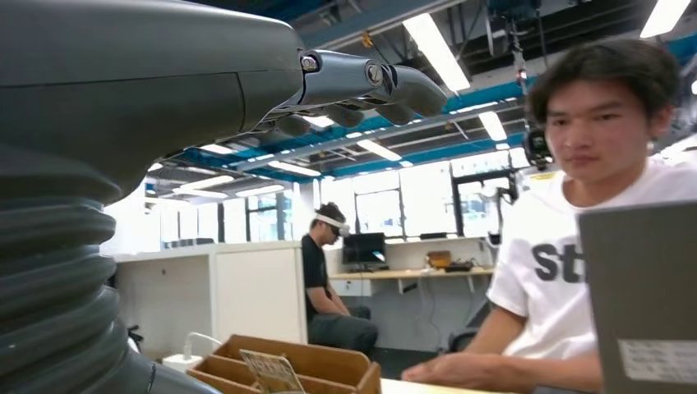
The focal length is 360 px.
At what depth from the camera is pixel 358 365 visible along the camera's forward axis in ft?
0.985

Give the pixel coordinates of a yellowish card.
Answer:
[271, 371]

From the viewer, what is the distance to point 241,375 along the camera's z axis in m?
0.350
